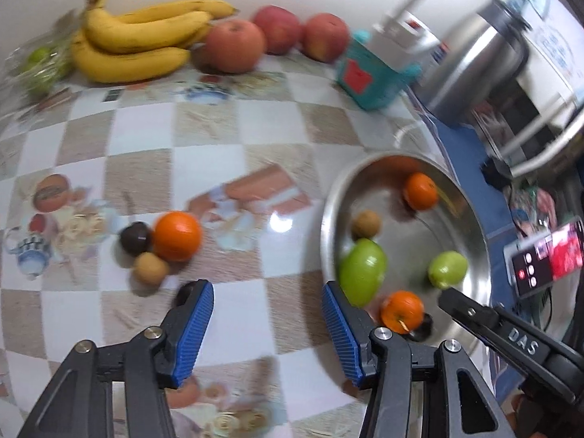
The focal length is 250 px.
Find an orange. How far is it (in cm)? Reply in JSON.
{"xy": [176, 233], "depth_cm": 15.7}
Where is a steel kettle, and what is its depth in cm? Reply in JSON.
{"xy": [450, 92], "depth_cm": 28.9}
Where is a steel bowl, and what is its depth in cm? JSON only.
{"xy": [412, 238], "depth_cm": 23.0}
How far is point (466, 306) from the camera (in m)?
0.125
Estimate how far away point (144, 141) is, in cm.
20.8
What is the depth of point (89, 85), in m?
0.227
